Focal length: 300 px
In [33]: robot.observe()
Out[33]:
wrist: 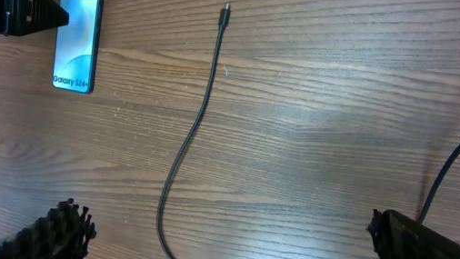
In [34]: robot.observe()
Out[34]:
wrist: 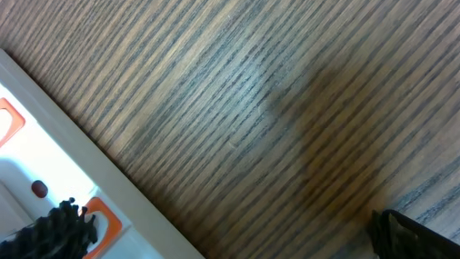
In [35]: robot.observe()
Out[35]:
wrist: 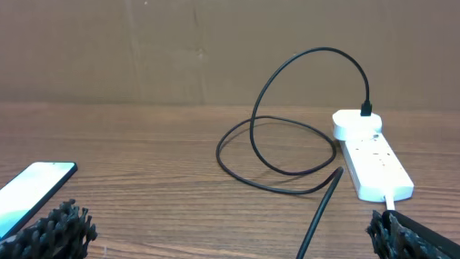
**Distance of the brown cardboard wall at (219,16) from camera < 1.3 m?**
Yes

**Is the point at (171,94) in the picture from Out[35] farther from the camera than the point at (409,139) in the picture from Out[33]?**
Yes

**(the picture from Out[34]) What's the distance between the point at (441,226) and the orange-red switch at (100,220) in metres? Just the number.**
0.120

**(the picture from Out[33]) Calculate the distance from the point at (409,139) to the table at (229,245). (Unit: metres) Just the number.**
0.241

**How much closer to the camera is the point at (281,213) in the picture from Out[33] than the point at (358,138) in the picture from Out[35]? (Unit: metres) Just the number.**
0.090

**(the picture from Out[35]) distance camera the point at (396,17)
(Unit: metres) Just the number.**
0.517

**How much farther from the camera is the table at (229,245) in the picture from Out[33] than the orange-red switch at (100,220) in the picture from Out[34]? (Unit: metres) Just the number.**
0.270

